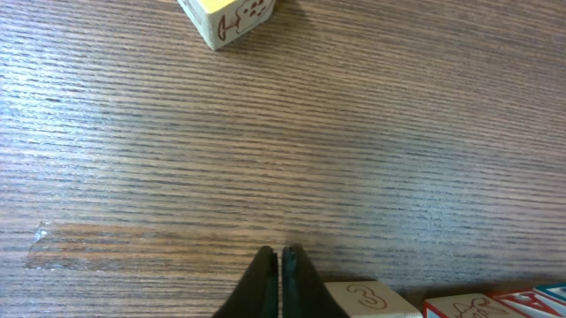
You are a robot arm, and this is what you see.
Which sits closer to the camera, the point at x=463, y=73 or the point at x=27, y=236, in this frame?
Closer: the point at x=27, y=236

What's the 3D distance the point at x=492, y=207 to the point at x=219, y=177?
Approximately 13.3 cm.

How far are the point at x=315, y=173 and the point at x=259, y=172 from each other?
Estimated: 2.4 cm.

